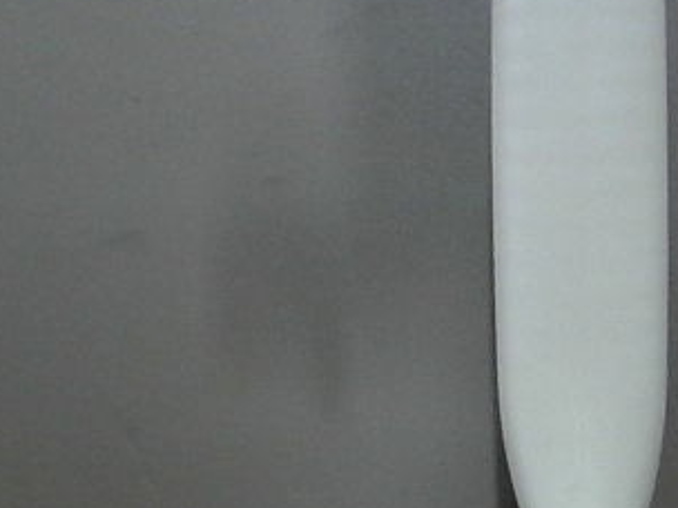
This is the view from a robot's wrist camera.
> How far is the spot at pixel <547, 295> from the spot at pixel <295, 448>? Give it in millimeters. Roughly is fine.
97
> The spot at pixel <625, 45> to the spot at pixel <210, 154>, how far? Give it in millimeters. Roughly is fine.
127
> Are the camera and the spot at pixel <547, 295> separated by more than 500 mm?
No.
> Find the depth of the spot at pixel <625, 45>. Give it in millimeters. Roughly is fine.
249
